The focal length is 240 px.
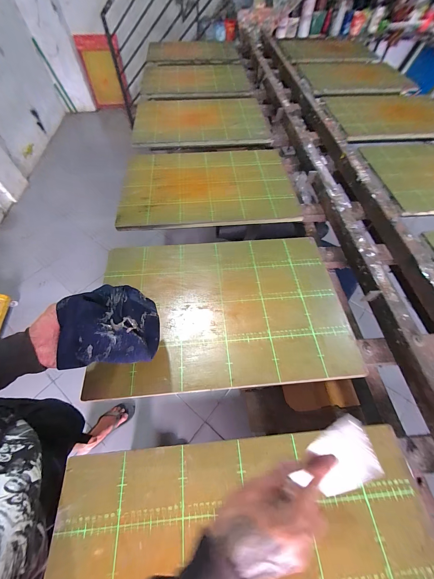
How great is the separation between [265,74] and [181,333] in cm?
147.5

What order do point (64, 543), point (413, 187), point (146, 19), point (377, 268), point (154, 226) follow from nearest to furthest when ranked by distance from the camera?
point (64, 543) → point (377, 268) → point (154, 226) → point (413, 187) → point (146, 19)

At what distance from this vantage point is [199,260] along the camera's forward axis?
65.7cm

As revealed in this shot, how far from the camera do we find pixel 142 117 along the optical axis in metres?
1.082

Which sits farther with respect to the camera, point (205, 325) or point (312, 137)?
point (312, 137)

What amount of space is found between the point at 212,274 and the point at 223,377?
264 millimetres

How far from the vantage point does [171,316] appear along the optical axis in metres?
0.567

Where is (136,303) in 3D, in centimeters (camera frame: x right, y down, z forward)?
(-14.4, 2.5, 42.0)

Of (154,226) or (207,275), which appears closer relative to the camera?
(207,275)

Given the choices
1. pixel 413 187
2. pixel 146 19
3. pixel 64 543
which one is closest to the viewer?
pixel 64 543

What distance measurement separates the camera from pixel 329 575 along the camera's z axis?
342 mm

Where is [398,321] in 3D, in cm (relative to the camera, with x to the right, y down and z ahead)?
(39.4, 7.0, 51.1)

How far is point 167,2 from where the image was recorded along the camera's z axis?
1.795 meters

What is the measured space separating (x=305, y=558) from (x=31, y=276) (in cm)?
203.0

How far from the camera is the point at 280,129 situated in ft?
3.402

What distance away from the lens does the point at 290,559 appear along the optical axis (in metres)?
0.225

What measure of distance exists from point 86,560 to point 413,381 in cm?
63.8

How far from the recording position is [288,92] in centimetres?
116.5

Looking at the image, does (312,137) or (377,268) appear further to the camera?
(312,137)

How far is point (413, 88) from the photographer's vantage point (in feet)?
3.506

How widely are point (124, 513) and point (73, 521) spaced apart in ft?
0.254

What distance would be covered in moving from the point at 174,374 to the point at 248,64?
1710 millimetres

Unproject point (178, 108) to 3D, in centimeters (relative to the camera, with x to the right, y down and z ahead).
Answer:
(-17.4, -82.0, 106.5)
